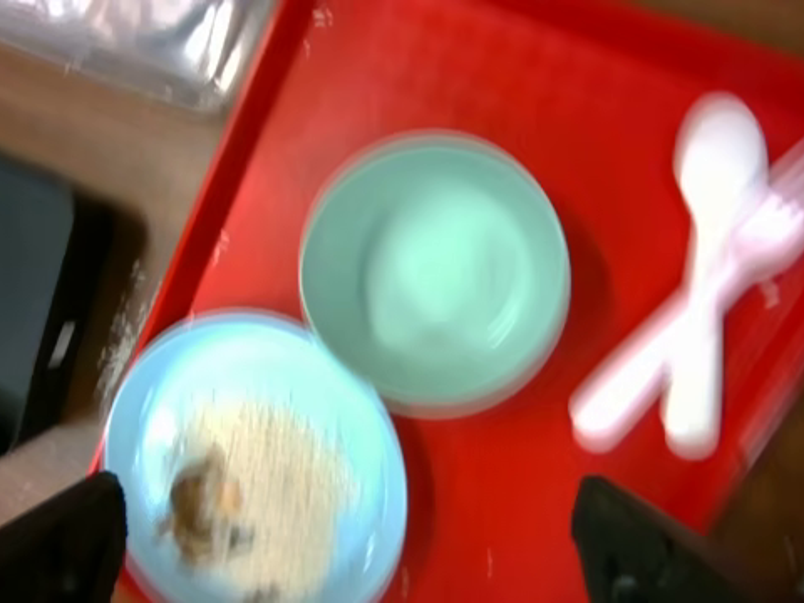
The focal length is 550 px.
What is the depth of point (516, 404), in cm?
28.1
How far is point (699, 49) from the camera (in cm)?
24.3
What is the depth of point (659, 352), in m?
0.254
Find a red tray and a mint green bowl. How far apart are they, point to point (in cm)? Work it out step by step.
Red tray: pixel (572, 81), depth ~ 26.8 cm
Mint green bowl: pixel (438, 258), depth ~ 28.6 cm
Gap in the image plane ~ 10.8 cm
Depth gap = 28.6 - 26.8 = 1.8 cm
Total distance = sqrt(gap in the image plane**2 + depth gap**2) = sqrt(10.8**2 + 1.8**2) = 10.9 cm
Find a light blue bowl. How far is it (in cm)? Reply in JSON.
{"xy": [240, 352], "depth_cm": 31.6}
